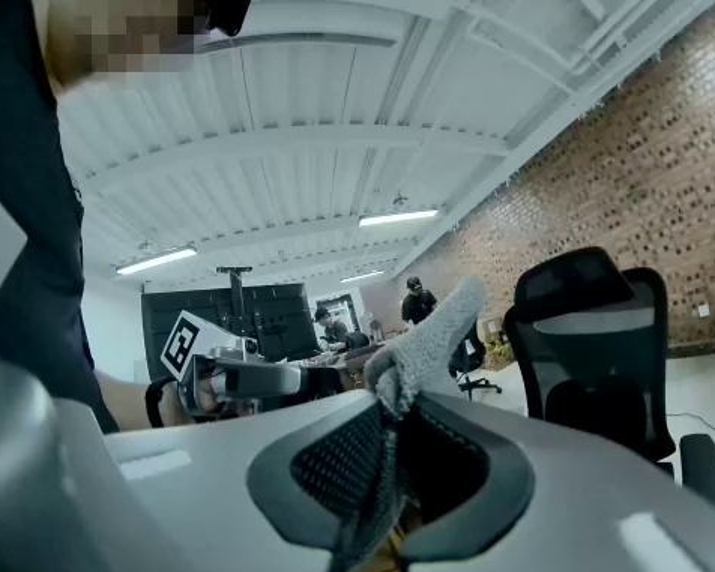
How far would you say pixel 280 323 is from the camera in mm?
1676

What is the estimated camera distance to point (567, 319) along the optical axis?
0.494 m

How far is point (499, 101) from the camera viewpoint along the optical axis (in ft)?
5.156

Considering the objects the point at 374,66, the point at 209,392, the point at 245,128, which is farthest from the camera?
the point at 245,128

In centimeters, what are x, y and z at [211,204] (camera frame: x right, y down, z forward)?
(-172.7, -91.0, 241.2)

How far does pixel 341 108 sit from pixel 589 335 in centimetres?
216.3

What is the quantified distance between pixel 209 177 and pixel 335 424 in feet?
8.816

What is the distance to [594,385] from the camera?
15.81 inches

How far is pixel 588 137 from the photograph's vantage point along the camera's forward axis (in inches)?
47.71

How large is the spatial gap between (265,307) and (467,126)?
2.632 meters

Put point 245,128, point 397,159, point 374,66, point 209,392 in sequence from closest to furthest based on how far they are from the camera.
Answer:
point 209,392, point 374,66, point 245,128, point 397,159

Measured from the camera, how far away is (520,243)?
2.361 metres

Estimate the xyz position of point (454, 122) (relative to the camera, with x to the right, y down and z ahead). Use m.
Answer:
(0.939, -1.700, 1.875)

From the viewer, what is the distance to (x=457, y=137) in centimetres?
201.1

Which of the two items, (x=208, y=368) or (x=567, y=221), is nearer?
(x=208, y=368)

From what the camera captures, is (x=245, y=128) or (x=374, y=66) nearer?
(x=374, y=66)

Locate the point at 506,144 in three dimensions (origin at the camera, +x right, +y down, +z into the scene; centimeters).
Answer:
(179.9, -178.0, 214.6)

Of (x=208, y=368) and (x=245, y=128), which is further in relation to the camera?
(x=245, y=128)

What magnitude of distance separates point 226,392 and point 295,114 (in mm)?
2077

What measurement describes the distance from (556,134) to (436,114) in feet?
4.318

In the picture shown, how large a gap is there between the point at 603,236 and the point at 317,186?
10.188 ft

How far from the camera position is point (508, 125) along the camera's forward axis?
6.239ft

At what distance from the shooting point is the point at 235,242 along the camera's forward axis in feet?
10.306
